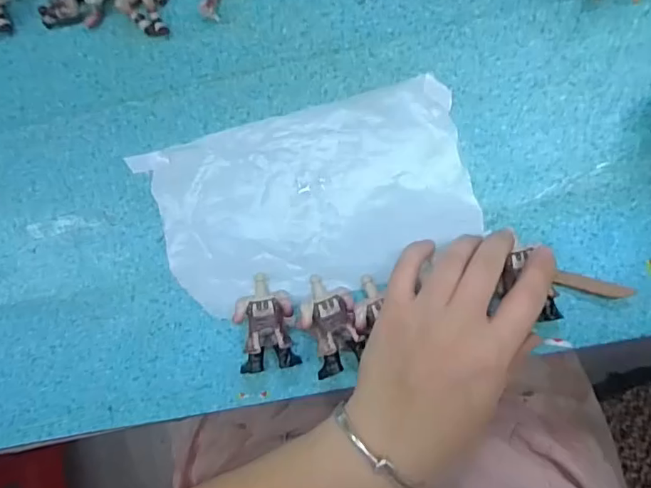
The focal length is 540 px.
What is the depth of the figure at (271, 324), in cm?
33.9
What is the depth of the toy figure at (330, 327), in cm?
33.4
